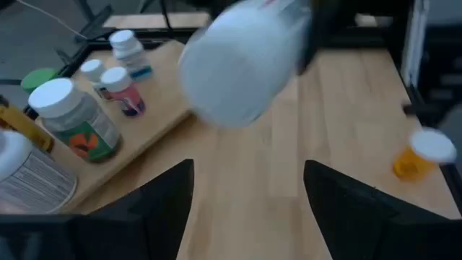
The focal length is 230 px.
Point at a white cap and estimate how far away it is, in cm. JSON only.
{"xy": [55, 97], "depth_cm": 25.3}
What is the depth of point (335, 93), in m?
0.443
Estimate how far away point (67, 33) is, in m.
2.454
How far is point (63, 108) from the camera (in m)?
0.254
